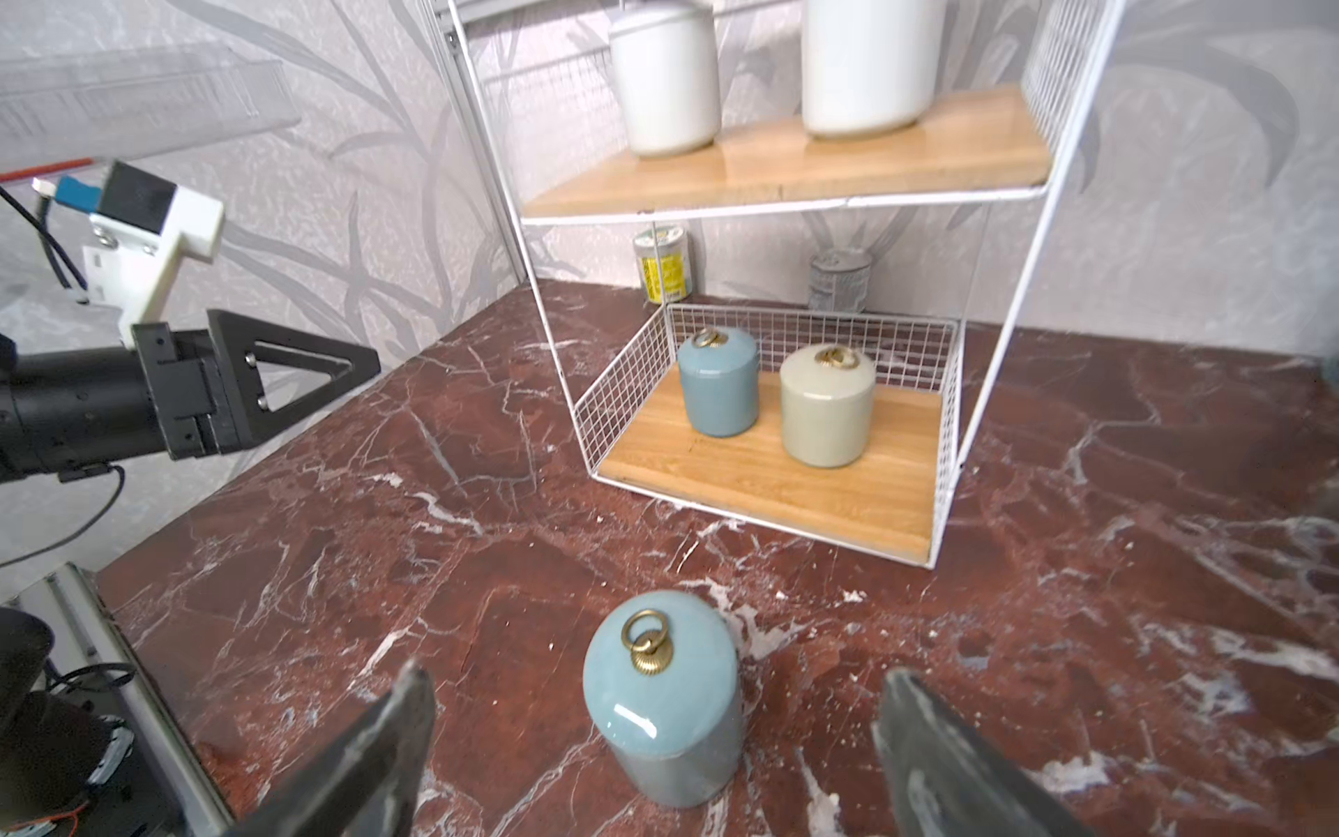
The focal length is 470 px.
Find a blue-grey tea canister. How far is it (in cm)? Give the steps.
Position in the image: (662, 664)
Endpoints: (587, 707), (738, 692)
Size in pixels = √((738 − 587)² + (707 − 692)²) = 152 px
Actual size ≈ 7.4 cm
Distance from the camera = focal length × actual size / size in pixels = 470 × 7.4 / 152 = 22.9 cm
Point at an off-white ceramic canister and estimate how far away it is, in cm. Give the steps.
Position in the image: (662, 36)
Endpoints: (614, 82), (718, 73)
Size in pixels = √((718 − 614)² + (82 − 73)²) = 104 px
Actual size ≈ 7.5 cm
Distance from the camera = focal length × actual size / size in pixels = 470 × 7.5 / 104 = 33.9 cm
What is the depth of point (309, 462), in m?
0.589
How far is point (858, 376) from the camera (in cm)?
37.2
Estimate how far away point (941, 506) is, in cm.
31.4
